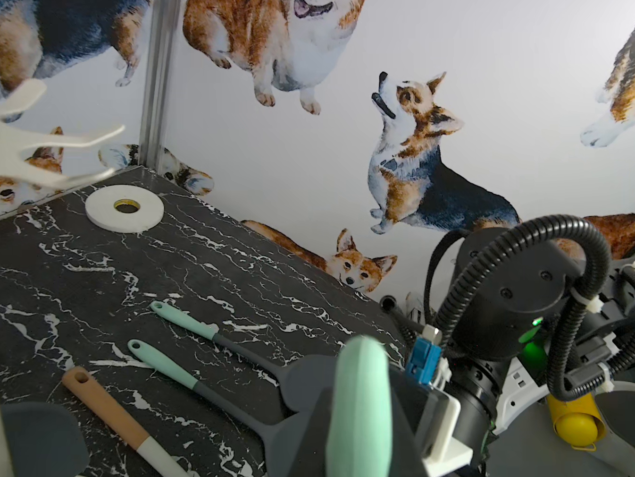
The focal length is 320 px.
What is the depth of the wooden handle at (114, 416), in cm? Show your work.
Real size ≈ 12.3 cm
Edges: (68, 370), (141, 444)
Apparent size = √((141 − 68)² + (444 − 370)²) = 104 px
Depth = focal length × real size / apparent size = 320 × 12.3 / 104 = 37.8 cm
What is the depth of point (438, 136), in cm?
60.0
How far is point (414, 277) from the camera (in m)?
0.740
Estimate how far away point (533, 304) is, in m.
0.166
